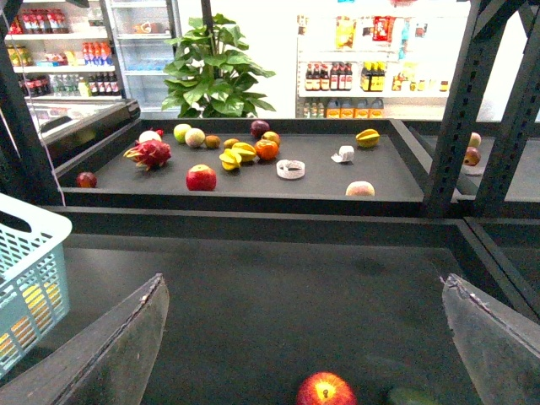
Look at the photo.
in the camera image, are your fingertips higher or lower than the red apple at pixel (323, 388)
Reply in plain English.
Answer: In the camera image, the fingertips appear higher than the red apple at pixel (323, 388).
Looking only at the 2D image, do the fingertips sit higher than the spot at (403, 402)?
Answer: Yes.
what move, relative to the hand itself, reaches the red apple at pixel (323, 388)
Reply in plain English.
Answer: Move the gripper 6.3cm right, 36.4cm down and 18.8cm forward.
